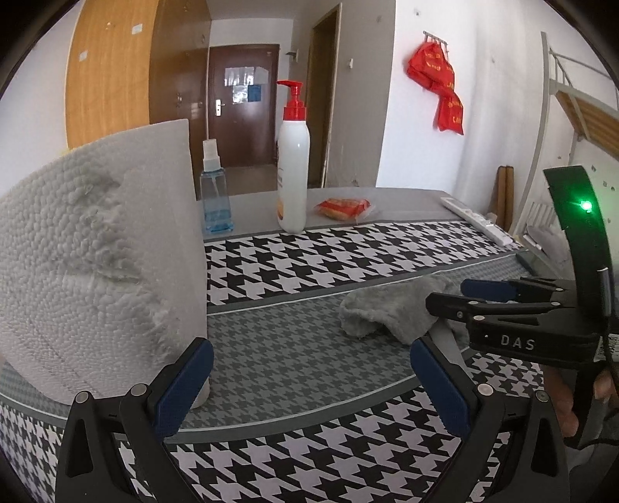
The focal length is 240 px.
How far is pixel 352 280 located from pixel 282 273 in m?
0.074

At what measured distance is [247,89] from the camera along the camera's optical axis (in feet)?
8.765

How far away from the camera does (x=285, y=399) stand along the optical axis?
145 mm

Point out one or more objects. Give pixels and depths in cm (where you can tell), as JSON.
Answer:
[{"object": "cloth", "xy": [395, 310], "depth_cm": 19.3}, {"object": "big white paper towel roll", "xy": [97, 263]}]

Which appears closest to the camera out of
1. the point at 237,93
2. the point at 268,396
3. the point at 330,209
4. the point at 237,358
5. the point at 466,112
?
the point at 268,396

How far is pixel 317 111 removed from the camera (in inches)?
87.72

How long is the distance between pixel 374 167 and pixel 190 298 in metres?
1.411

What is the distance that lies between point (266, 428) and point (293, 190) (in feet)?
0.829

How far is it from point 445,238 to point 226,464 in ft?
1.311

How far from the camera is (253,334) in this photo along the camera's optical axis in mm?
187

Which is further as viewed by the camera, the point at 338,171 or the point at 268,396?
the point at 338,171

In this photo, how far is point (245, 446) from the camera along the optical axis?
11.5 cm

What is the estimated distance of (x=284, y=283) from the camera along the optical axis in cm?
23.9

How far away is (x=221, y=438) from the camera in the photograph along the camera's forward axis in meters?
0.117

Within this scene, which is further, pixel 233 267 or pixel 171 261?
pixel 233 267

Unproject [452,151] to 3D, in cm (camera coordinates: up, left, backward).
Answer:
(82.3, -98.8, -131.1)

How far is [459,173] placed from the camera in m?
1.440

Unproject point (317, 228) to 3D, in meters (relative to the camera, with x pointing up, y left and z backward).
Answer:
(0.057, -0.008, -0.334)
